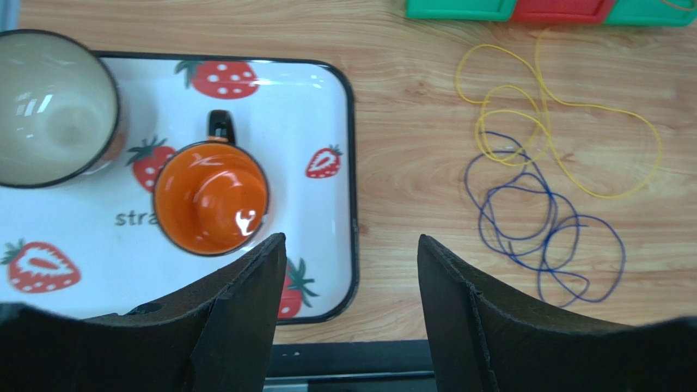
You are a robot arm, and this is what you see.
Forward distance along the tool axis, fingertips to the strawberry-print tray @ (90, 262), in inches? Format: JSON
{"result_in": 3.3}

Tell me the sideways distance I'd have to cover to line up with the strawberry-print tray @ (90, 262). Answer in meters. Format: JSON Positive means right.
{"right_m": -0.249}

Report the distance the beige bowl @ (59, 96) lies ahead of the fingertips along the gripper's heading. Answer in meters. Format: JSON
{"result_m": 0.191}

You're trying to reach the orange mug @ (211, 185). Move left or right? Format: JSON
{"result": "left"}

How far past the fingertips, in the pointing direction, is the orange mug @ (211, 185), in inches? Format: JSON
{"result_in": 5.8}

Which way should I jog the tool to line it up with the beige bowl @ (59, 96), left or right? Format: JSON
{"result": "left"}

